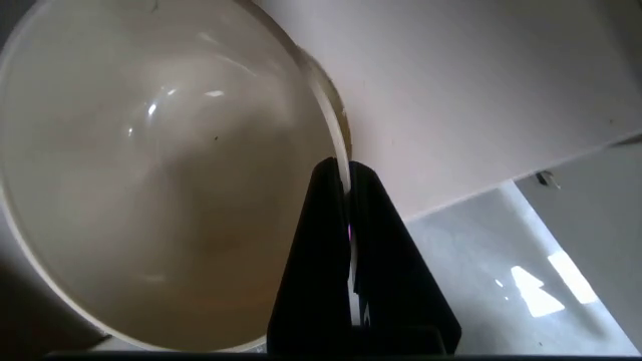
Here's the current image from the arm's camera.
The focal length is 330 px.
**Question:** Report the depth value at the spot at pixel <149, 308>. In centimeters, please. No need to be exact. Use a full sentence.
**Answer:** The spot at pixel <149, 308> lies at roughly 15 centimeters from the camera.

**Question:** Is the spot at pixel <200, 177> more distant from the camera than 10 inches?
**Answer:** no

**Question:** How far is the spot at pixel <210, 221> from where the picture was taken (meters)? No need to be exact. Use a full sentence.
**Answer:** The z-distance from the camera to the spot at pixel <210, 221> is 0.19 meters.

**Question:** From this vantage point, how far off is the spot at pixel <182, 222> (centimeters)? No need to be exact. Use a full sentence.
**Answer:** The spot at pixel <182, 222> lies at roughly 18 centimeters from the camera.

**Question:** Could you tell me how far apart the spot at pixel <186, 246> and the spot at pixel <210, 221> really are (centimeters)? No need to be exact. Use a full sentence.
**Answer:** The spot at pixel <186, 246> and the spot at pixel <210, 221> sit about 2 centimeters from each other.

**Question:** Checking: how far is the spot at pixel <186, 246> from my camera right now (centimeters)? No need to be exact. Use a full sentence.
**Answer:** Along the camera's viewing axis, the spot at pixel <186, 246> is 18 centimeters out.

